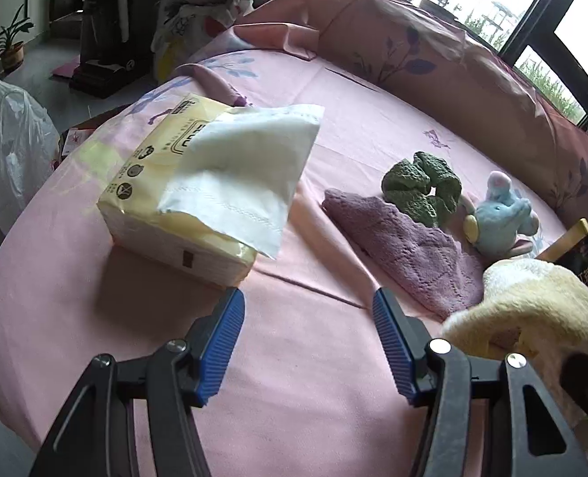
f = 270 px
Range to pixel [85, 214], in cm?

Approximately 15.3 cm.

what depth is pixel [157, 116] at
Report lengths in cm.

Approximately 22.2 cm.

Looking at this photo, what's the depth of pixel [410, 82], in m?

Approximately 0.461 m.

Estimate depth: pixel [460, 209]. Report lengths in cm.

Approximately 27.3 cm.

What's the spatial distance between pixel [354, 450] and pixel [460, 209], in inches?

Approximately 10.7 in.

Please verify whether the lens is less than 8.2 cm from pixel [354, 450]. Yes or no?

No.

